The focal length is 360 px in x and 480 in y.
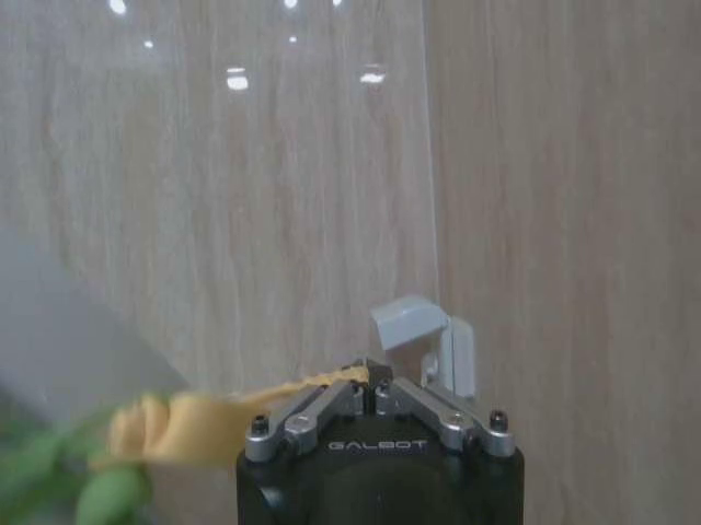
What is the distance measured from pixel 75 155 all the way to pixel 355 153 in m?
0.430

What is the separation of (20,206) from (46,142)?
0.082 metres

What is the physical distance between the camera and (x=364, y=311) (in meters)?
0.594

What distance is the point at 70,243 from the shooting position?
54.0cm

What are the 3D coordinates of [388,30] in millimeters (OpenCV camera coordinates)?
(52, -290, 579)

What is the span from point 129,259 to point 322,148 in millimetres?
331

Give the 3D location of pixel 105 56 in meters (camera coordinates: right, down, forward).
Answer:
(-0.381, -0.240, 0.533)

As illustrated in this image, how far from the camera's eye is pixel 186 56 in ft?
1.792

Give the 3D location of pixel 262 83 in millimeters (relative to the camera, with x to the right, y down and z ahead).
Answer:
(-149, -218, 561)

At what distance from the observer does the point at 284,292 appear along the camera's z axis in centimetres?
57.7

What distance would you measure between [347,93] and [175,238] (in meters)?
0.325

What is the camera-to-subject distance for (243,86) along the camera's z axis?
55.8 centimetres

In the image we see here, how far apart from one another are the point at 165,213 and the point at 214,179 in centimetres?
8.5

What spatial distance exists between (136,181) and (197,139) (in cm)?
10.6

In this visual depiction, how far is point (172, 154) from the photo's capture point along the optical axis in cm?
55.1

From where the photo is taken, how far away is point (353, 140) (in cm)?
57.9

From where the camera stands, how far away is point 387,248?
593mm

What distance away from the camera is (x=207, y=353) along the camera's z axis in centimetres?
56.9
